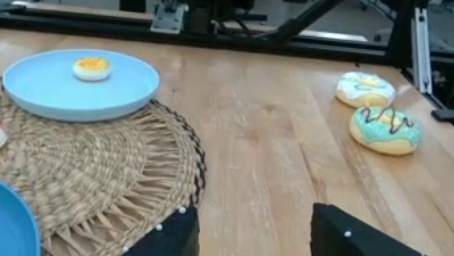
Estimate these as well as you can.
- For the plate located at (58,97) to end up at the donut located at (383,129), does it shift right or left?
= right
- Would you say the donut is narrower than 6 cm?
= No
